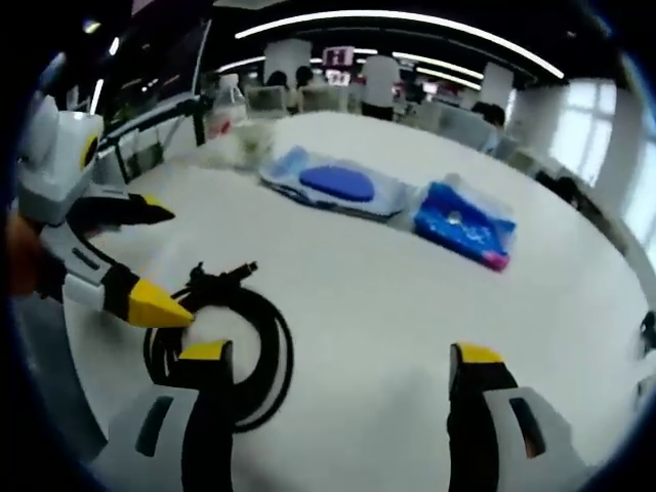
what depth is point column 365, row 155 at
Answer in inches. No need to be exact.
17

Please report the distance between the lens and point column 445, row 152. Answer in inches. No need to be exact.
22

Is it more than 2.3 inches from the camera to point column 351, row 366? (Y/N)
Y.

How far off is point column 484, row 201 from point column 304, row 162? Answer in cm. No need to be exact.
28

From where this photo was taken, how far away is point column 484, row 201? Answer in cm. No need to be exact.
24

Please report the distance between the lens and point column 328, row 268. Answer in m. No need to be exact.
0.19

